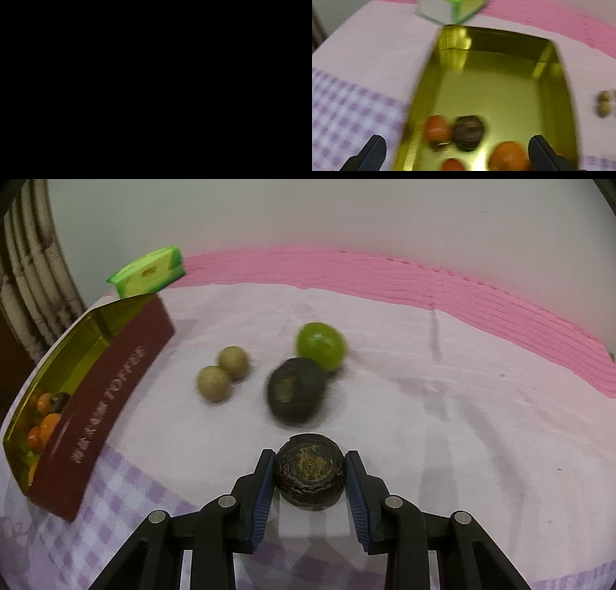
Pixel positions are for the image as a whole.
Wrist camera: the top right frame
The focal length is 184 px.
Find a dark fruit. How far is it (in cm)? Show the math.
Pixel: (468, 132)
Edges: (451, 133), (485, 133)
Apparent size = 485 - 451 = 34 px
Actual size: about 3.6 cm
Depth = focal length * actual size / apparent size = 184 * 3.6 / 34 = 19.5 cm
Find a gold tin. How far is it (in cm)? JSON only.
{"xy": [497, 73], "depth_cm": 26.1}
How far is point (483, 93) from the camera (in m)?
0.241
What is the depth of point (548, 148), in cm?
8.6
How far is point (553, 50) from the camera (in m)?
0.238
